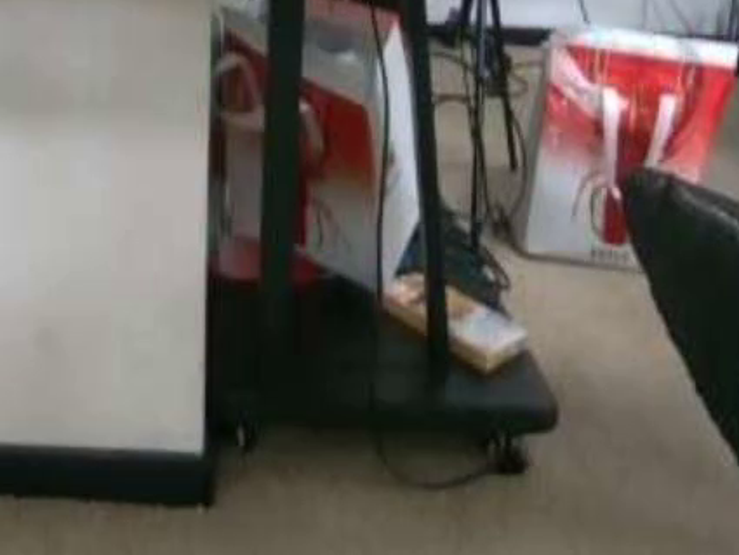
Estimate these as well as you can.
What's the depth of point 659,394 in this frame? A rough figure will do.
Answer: 52 in
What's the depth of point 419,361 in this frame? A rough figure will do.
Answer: 45 in
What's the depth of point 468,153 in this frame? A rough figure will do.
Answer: 80 in
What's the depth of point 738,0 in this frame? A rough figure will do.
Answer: 122 in
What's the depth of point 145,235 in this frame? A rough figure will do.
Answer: 34 in
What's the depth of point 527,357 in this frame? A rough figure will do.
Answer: 46 in
